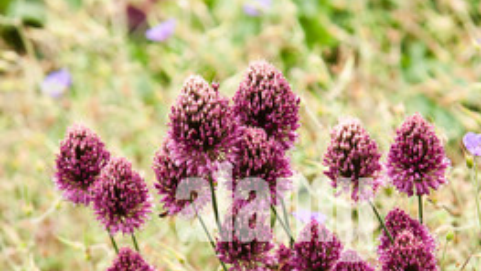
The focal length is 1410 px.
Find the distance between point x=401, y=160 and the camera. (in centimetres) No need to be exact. 47 centimetres
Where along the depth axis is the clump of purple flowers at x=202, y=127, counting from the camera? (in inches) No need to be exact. 18 inches
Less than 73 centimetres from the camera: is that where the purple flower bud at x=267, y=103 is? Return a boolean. true
